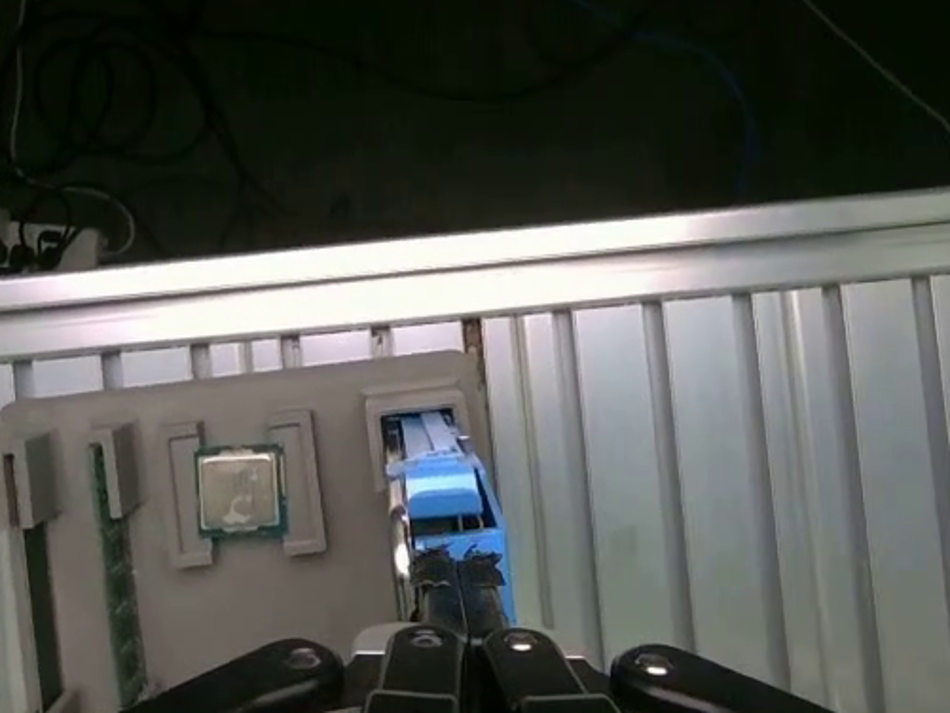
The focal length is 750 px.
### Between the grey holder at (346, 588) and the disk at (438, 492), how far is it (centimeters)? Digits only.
17.5

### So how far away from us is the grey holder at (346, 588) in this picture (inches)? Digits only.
12.5

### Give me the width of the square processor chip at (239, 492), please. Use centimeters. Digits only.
3.6

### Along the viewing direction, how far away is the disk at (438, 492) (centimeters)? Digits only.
16.6

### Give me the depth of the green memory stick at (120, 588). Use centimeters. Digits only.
30.2

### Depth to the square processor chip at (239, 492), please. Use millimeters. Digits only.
307

